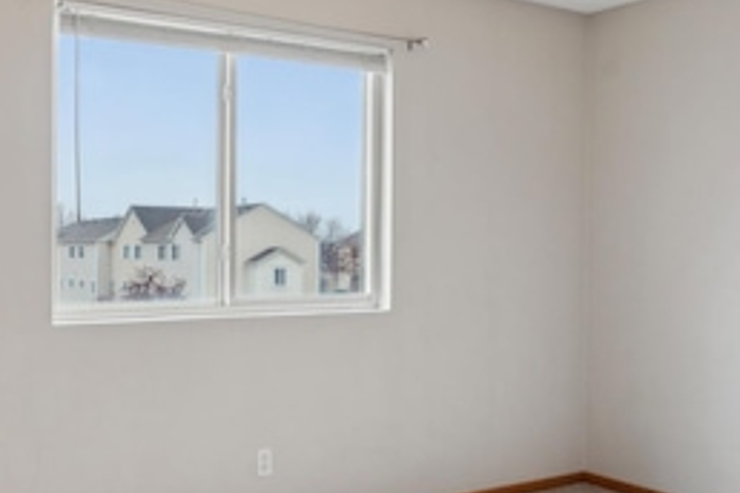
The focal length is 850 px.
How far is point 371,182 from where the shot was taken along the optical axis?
13.1 ft

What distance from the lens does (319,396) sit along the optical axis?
12.2 ft

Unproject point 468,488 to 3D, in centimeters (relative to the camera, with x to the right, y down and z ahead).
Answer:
(46, 120, 429)

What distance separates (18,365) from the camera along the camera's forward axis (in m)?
2.88

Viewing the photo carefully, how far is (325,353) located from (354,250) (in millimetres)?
523

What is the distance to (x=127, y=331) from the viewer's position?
315cm

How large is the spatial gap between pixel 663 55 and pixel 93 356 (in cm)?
316

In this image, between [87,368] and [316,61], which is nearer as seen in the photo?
[87,368]

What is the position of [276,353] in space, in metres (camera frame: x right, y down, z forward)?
(-0.41, 0.46, 3.59)

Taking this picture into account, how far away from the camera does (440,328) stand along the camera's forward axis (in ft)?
13.7

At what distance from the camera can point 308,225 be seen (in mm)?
3823

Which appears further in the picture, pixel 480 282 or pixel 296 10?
pixel 480 282

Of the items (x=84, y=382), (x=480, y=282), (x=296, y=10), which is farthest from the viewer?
(x=480, y=282)

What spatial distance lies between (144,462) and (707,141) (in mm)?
3007

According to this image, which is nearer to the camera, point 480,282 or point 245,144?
point 245,144

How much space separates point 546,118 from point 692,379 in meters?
1.49

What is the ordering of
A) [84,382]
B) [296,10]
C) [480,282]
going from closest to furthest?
[84,382] → [296,10] → [480,282]

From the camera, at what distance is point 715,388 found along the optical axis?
13.9 ft

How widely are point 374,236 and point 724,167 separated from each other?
167 centimetres

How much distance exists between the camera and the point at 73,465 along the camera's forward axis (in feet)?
9.87

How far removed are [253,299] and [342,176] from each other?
0.73 meters

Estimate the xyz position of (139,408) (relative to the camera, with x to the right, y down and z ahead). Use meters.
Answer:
(-0.90, 0.63, 3.18)

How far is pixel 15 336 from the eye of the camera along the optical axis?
2.88m
